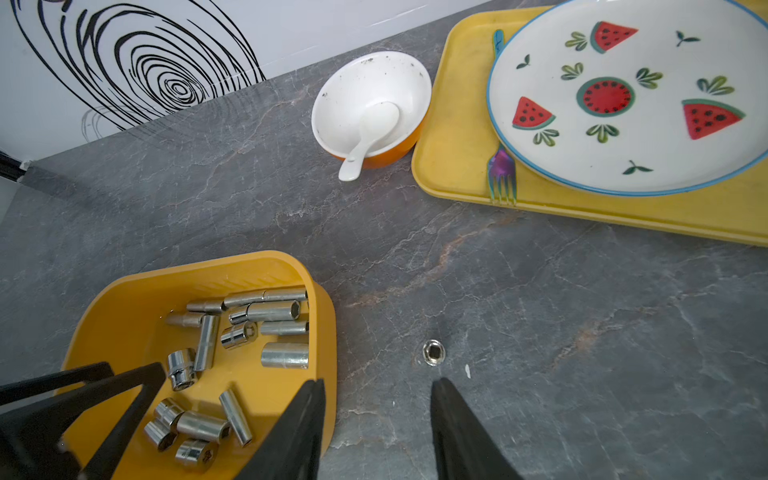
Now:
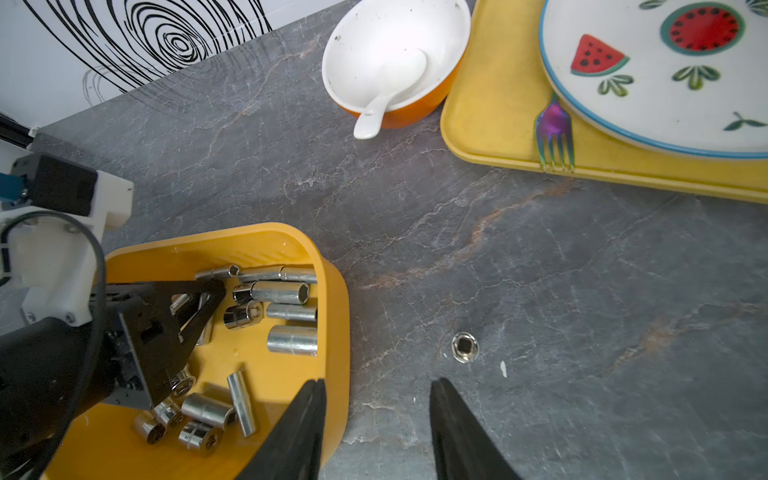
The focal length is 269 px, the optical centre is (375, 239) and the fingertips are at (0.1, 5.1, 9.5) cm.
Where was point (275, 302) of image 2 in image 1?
[269, 320]
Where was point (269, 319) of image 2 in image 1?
[262, 336]
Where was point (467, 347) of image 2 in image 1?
[437, 353]
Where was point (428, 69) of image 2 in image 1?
[400, 121]
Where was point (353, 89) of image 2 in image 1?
[338, 136]
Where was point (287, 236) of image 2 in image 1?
[281, 262]
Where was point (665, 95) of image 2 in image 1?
[581, 146]
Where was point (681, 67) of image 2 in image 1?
[592, 125]
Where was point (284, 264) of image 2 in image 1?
[277, 287]
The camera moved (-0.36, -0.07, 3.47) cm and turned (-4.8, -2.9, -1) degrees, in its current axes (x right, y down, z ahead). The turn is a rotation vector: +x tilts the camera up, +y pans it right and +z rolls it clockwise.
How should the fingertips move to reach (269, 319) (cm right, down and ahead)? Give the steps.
Same point in image 1: (262, 336)
Lens distortion: small
With the camera's turn undone = (262, 336) rotated by (4.8, 2.9, 1) degrees = (279, 308)
Shift in y = 308 - 319 = -11 px
Pixels from centre = 308 - 239 = 69 px
Depth = (focal length * move down - pixels from centre * move ahead) / shift = (269 * (-0.07) - 69 * 3.47) / (-11) = (-18.83 - 239.43) / (-11) = -258.26 / (-11) = 23.5 cm
Right of the camera ≈ -9.3 cm
Down from the camera ≈ 6.5 cm
Offset = (right, down, depth) - fingertips = (-9.3, 6.5, 23.5) - (0.1, 5.1, 9.5) = (-9.4, 1.4, 14.0) cm
Between the fingers? no
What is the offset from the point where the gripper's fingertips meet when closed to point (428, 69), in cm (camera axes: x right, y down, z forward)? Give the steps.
Same point in image 1: (400, 121)
Lens distortion: small, but non-square pixels can throw off triangulation
Estimated depth ≈ 23.5 cm
Right of the camera ≈ 4.6 cm
Down from the camera ≈ -13.8 cm
Offset = (right, down, depth) - fingertips = (4.6, -13.8, 23.5) - (0.1, 5.1, 9.5) = (4.5, -18.9, 14.0) cm
Between the fingers? no
